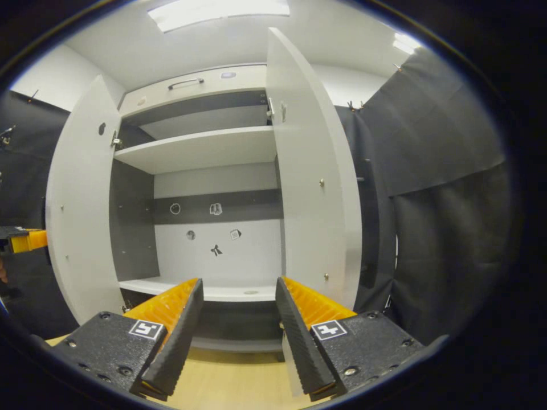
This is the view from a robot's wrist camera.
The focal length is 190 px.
1. What distance is there between the spot at 147,109 and the shoe cabinet seen at 214,171?
36.4 centimetres
2. Given the shoe cabinet seen at 214,171 and the spot at 147,109, return the one closer to the camera.
the spot at 147,109
3. Say the depth of the spot at 317,167.
16.9 centimetres
4. Please tell me the depth of the spot at 171,119 as seen from the camera.
48.5 centimetres
5. How long would a straight line from the spot at 317,167 to the spot at 171,119 be?
57.1 centimetres
6. In this picture, how far from the camera is the spot at 309,126?
16.8 centimetres
7. Please tell me the depth of the spot at 149,270 as seen from the camera.
53.7 centimetres
